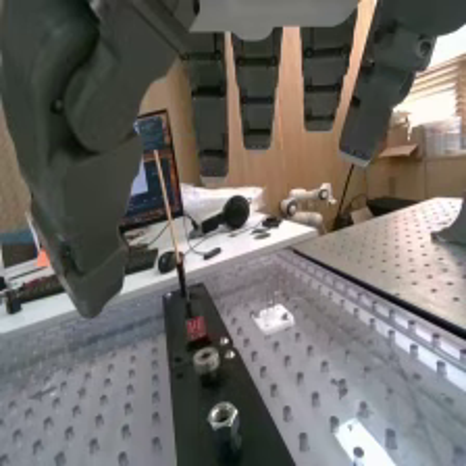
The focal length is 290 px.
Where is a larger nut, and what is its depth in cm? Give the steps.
Position in the image: (223, 419)
Edges: (213, 431), (238, 429)
Apparent size = √((238 - 213)² + (431 - 429)²) = 25 px
Actual size ≈ 1.6 cm
Distance = focal length · actual size / apparent size = 290 · 1.6 / 25 = 18.6 cm
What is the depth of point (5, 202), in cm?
244.4
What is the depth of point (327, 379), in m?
0.24
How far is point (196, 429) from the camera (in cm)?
20.7
